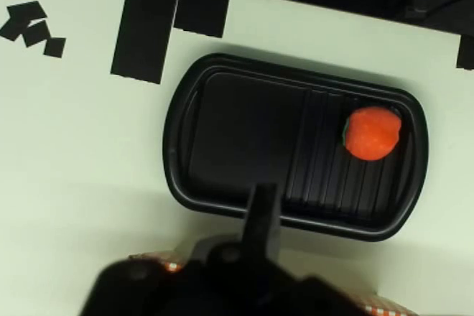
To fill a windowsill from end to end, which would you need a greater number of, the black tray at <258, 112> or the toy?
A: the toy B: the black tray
A
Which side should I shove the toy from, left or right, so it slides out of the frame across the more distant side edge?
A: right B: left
A
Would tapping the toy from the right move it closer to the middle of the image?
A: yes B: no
A
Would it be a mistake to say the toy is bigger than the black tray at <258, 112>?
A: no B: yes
B
